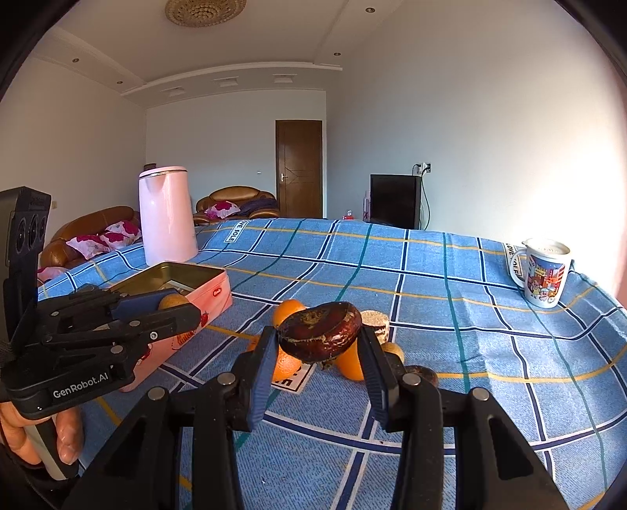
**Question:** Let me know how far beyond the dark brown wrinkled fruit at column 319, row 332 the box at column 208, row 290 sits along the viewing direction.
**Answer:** ~0.157 m

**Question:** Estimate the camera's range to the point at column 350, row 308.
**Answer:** ~0.115 m

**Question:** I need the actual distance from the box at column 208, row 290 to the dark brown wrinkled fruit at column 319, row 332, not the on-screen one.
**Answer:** ~0.203 m

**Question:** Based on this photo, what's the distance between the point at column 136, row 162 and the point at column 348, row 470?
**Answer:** ~4.847 m

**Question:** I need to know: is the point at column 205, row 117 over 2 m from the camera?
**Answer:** yep

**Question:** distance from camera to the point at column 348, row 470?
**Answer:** ~0.110 m

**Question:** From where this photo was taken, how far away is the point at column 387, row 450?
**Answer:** ~0.121 m

